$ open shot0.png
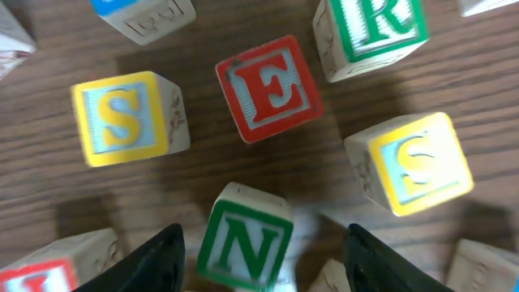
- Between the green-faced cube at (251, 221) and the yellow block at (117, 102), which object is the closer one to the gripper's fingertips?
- The green-faced cube.
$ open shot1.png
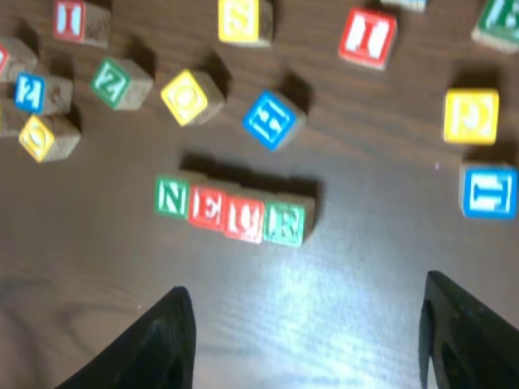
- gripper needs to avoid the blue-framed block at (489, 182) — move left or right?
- Left.
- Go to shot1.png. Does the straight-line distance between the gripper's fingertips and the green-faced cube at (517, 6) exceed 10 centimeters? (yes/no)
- Yes.
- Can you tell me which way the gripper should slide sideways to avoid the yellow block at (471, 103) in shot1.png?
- Left.
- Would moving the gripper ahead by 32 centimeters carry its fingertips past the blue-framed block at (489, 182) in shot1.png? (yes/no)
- Yes.
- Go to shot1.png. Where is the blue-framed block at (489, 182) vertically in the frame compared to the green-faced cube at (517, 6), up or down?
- Down.
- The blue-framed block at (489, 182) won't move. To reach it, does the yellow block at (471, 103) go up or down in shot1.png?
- Down.
